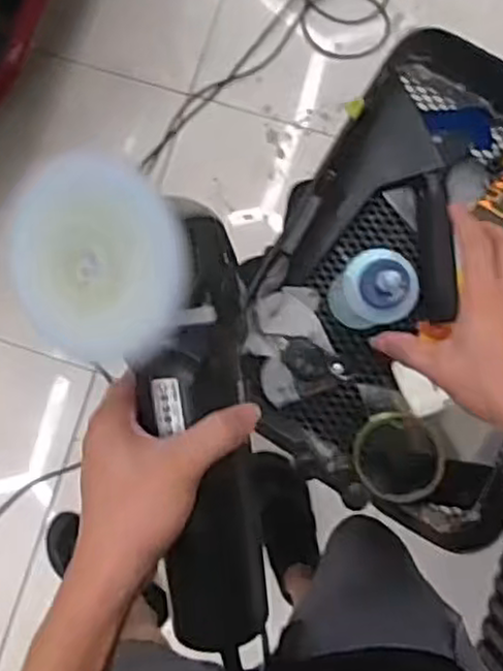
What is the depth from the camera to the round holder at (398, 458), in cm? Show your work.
Opposite edges: (351, 458), (445, 458)
Physical size across the line of sight ≈ 9.2 cm
Size in pixels = 445 - 351 = 94 px
Focal length ≈ 720 px
Depth = focal length · physical size / size in pixels = 720 · 9.2 / 94 = 70.5 cm
